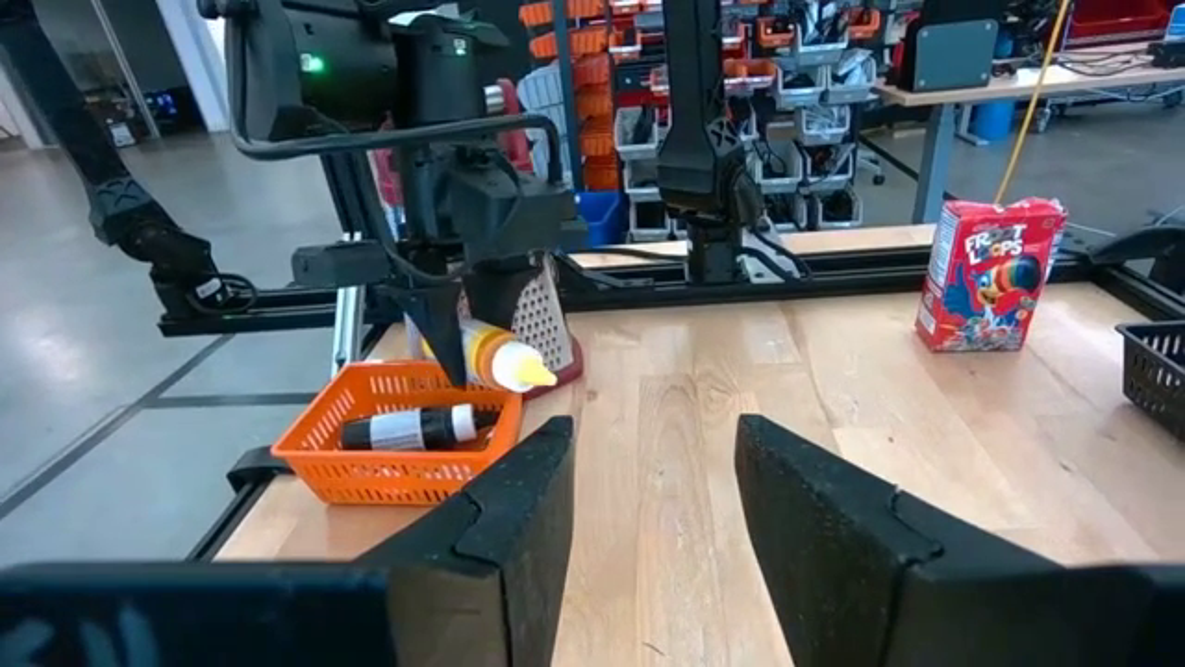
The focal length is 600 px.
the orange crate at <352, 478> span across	15.8 centimeters
